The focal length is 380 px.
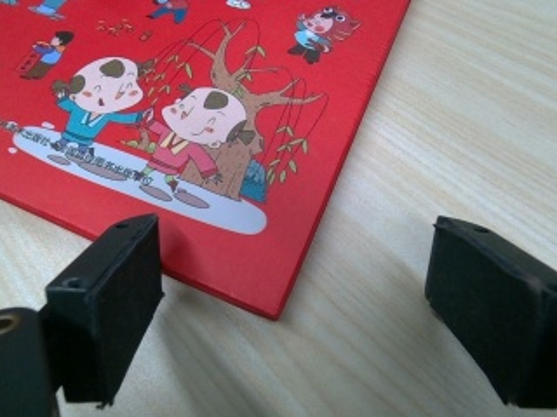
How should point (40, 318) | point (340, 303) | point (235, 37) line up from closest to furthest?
point (40, 318)
point (340, 303)
point (235, 37)

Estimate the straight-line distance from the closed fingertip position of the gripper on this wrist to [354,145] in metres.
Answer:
0.036

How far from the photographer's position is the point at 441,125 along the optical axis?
0.132m

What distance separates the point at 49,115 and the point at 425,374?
12.7 cm

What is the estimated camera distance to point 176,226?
9.4 centimetres

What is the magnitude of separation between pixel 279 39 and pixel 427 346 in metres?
0.105

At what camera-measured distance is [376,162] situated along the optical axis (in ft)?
0.411

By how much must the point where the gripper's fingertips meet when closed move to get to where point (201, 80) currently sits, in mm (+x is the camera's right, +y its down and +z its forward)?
(-27, -46, 4)

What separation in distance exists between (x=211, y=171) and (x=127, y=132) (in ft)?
0.092

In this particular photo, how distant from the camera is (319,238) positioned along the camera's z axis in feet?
0.352

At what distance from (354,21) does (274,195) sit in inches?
3.11

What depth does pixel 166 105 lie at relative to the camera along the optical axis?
0.365 ft

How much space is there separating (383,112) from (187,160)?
7.2cm

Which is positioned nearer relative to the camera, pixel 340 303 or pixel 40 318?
pixel 40 318

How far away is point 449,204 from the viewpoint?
119 millimetres

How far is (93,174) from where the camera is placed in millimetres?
99

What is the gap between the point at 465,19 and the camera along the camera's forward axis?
0.507ft

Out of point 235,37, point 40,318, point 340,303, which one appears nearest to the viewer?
point 40,318

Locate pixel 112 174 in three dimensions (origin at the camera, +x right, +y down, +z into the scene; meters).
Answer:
(-0.045, -0.009, 0.099)

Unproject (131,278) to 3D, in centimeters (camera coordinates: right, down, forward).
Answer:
(-2.8, 1.3, 7.0)

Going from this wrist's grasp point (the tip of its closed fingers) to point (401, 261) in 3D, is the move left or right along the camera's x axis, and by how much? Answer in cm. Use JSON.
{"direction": "right", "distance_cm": 3.3}

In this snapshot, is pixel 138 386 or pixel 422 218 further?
pixel 422 218

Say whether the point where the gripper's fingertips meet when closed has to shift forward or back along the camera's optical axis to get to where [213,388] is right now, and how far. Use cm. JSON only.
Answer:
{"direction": "back", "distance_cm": 1.7}

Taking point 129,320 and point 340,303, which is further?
point 340,303

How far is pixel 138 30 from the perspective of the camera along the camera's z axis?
130mm

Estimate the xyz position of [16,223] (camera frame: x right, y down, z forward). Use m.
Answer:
(-0.079, 0.004, 0.109)

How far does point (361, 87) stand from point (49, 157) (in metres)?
0.094
